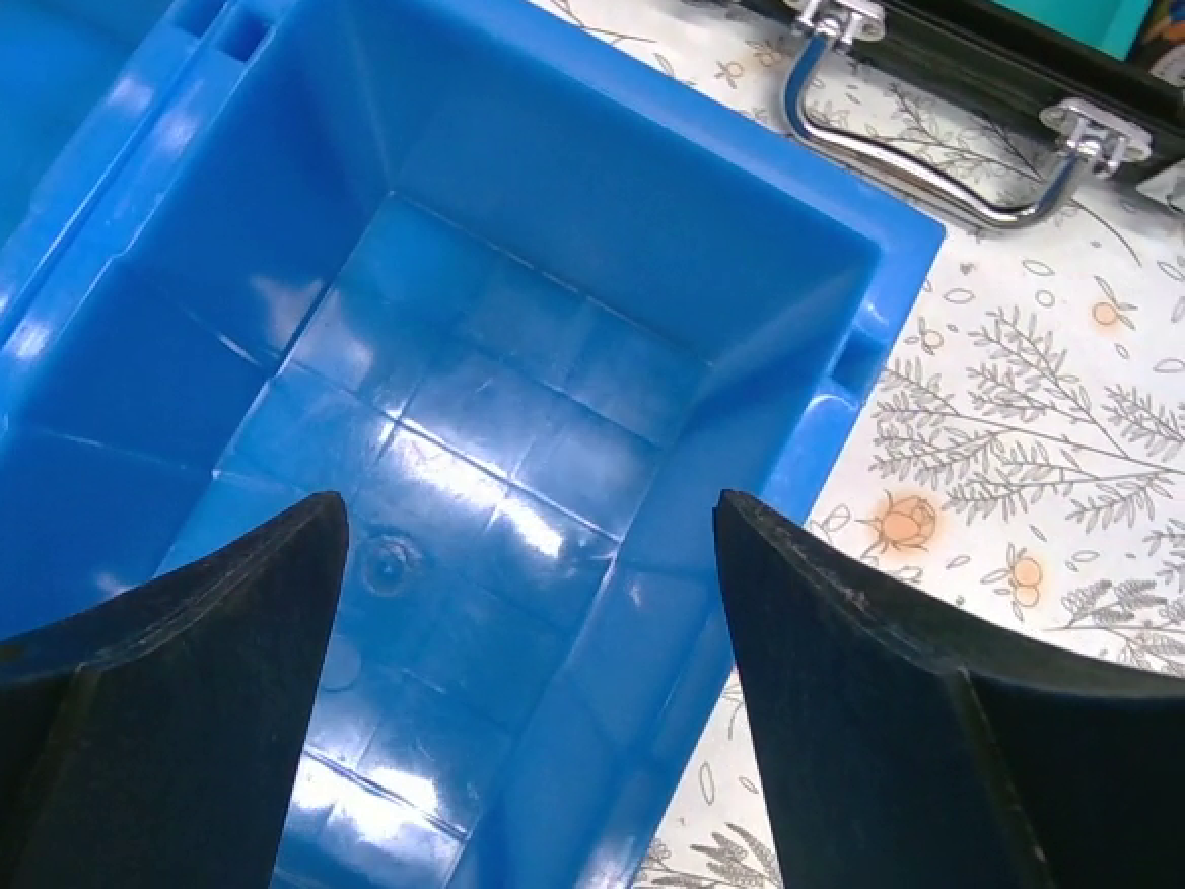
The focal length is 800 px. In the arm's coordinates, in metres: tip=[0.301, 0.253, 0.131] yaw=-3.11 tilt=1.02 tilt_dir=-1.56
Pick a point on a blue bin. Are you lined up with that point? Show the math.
Blue bin: at (402, 250)
Going straight down, the gripper lands at: (522, 519)
Gap right in the image: about -0.040 m
Gap up in the image: about 0.090 m
Image right, in the arm's axes = (cos(yaw), sin(yaw)) = (cos(-3.11), sin(-3.11)) = (-1.000, -0.032)
Image up, in the arm's axes = (-sin(yaw), cos(yaw)) = (0.032, -1.000)
Move = gap right * image right + gap up * image up = -0.040 * (-1.000, -0.032) + 0.090 * (0.032, -1.000) = (0.043, -0.089) m
New position = tip + move = (0.301, 0.253) + (0.043, -0.089) = (0.344, 0.164) m
Length of the move = sqrt(0.043^2 + (-0.089)^2) = 0.099 m
Lined up (within 0.02 m)? 0.099 >= 0.02, so no
